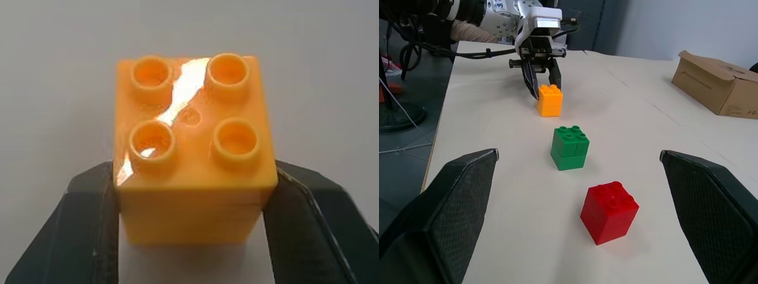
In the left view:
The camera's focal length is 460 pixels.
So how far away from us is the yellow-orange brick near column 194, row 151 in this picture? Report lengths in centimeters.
about 8.8 centimeters
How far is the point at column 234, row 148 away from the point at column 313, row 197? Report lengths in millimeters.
about 19 millimeters
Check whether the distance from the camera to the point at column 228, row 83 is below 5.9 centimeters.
no
